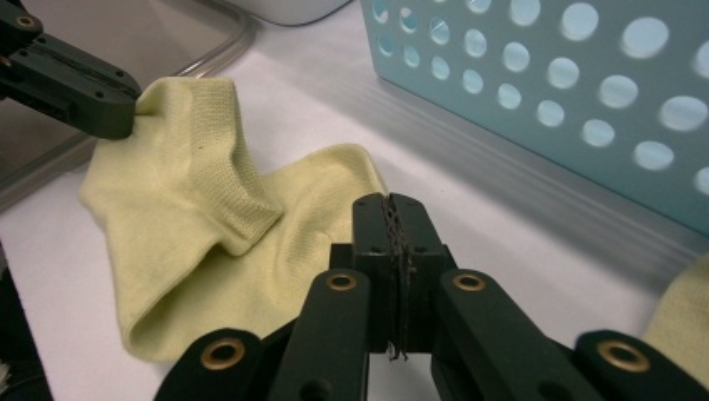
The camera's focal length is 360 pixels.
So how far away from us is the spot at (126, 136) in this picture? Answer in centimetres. 15.1 centimetres or so.
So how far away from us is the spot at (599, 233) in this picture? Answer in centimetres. 11.3 centimetres or so.
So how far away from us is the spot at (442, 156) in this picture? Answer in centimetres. 14.3 centimetres or so.
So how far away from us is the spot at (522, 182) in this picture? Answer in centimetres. 12.9 centimetres or so.
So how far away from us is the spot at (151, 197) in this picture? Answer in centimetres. 12.7 centimetres or so.
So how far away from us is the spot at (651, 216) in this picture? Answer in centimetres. 11.2 centimetres or so.
